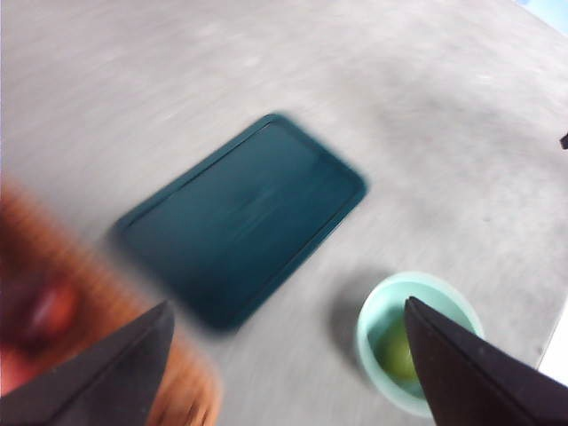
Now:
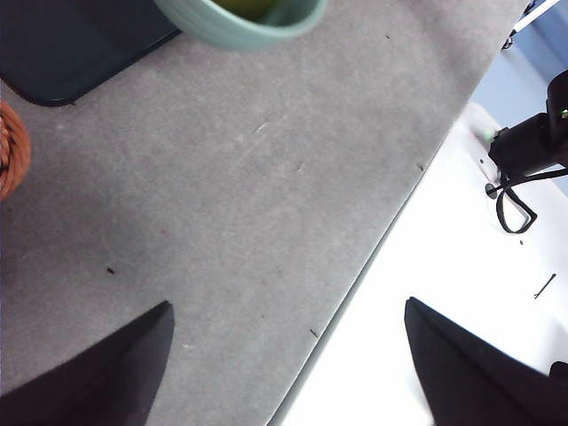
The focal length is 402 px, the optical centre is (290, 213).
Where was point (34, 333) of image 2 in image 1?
out of view
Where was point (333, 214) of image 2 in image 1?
hidden
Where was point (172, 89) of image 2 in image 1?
[304, 309]
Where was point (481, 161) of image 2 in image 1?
out of view
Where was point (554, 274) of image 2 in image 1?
out of view
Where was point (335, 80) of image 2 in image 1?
[440, 274]
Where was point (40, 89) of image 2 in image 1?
[214, 330]
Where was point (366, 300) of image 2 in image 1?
out of view
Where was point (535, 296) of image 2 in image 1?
out of view
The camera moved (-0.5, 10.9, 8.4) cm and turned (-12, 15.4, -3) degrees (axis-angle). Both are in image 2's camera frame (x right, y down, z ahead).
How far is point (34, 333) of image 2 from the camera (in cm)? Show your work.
Match in image 1: out of view, so can't triangulate
Depth ≈ 23.9 cm
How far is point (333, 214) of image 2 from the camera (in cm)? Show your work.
Match in image 1: hidden, so can't triangulate
Depth ≈ 36.1 cm
